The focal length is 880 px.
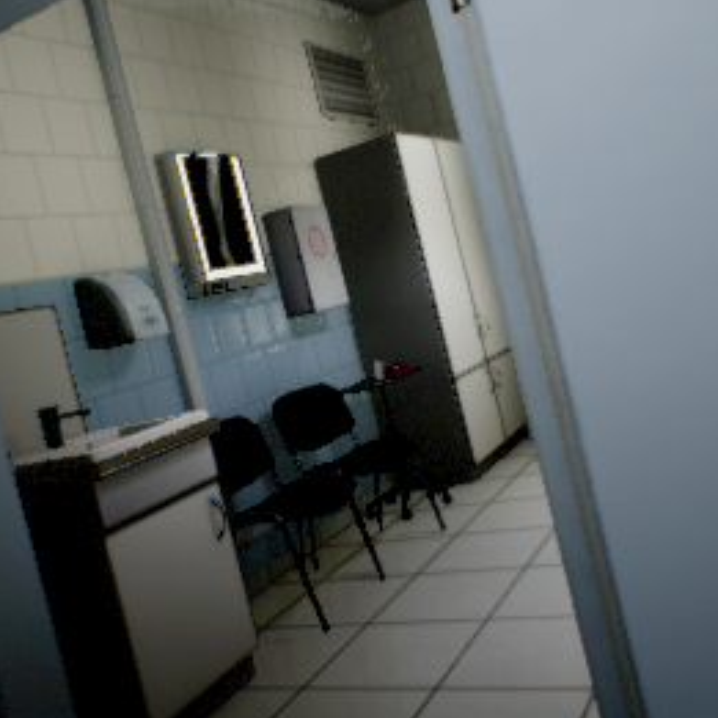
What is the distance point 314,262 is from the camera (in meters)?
4.83

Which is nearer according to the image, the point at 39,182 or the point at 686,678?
the point at 686,678

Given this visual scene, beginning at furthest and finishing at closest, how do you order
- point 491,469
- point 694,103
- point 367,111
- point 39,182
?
1. point 367,111
2. point 491,469
3. point 39,182
4. point 694,103

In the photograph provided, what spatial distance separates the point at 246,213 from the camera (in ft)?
14.8

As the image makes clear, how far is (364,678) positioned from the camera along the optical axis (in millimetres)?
2989

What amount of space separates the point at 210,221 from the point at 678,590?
3321mm

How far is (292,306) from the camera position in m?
4.80

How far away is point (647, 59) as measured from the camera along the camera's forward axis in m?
1.16

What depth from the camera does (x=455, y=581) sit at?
146 inches

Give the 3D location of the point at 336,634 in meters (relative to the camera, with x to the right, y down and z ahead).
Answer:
(-0.09, 1.06, 3.44)

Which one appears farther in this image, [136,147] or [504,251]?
[136,147]

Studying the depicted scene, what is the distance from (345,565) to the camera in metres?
4.29

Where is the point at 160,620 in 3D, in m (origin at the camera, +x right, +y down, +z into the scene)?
(-0.63, 0.82, 2.81)

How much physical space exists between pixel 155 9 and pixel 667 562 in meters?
3.92

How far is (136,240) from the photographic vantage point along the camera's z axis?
153 inches

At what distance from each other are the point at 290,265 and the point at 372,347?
90cm

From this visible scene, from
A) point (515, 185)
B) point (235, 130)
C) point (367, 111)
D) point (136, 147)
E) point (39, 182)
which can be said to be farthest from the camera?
point (367, 111)

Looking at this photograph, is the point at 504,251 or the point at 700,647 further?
the point at 504,251

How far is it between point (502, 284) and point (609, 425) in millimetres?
287

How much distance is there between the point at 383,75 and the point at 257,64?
183 cm

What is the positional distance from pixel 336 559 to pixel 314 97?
9.65 ft

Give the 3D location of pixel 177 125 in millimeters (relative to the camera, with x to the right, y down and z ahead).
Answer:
(-900, -1162, 4288)

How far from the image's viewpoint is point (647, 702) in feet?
4.38
